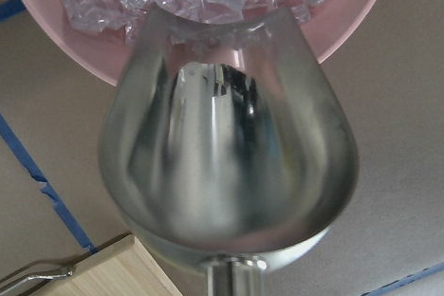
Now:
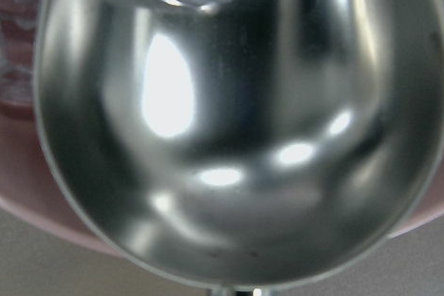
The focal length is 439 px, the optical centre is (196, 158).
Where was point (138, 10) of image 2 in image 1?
out of view
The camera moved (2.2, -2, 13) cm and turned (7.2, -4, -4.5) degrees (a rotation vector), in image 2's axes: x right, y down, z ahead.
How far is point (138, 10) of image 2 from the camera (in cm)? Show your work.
Match in image 1: out of view, so can't triangulate
Depth by eye ≈ 11.3 cm
